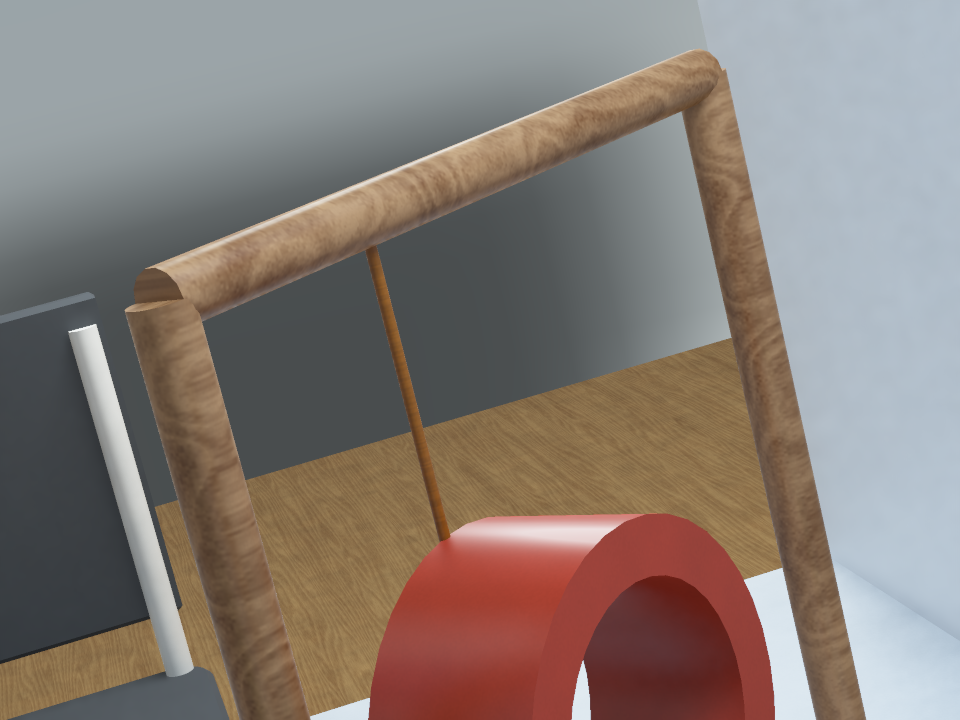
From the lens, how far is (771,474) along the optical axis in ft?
2.194

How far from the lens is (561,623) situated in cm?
50.3

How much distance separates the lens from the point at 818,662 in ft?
2.233

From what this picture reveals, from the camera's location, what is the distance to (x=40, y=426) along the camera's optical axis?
214.2 cm

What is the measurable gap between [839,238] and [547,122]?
0.440 m

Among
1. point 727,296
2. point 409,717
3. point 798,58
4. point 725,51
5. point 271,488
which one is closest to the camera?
point 409,717

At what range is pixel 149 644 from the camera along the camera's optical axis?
3.863m

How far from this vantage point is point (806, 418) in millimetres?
1113

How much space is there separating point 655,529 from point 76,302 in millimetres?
1655

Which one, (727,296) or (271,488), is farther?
(271,488)

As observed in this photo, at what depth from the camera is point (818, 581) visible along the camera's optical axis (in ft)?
2.212

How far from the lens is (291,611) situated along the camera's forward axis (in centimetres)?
385.2

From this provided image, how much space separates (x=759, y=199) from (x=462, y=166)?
558 mm

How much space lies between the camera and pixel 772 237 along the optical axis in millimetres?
1086

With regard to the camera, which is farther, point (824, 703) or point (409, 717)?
point (824, 703)

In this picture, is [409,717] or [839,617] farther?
[839,617]

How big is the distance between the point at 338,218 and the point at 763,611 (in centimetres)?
61.8

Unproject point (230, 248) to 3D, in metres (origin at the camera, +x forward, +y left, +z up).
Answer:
(0.489, 0.055, 0.025)

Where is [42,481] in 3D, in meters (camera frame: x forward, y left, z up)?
(2.151, 0.425, -0.118)

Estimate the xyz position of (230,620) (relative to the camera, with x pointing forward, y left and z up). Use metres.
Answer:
(0.486, 0.055, -0.057)

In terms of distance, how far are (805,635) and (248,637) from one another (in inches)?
9.70

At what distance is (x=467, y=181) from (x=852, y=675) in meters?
0.228

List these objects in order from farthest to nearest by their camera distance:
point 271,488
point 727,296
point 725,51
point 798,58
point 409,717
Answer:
point 271,488
point 725,51
point 798,58
point 727,296
point 409,717
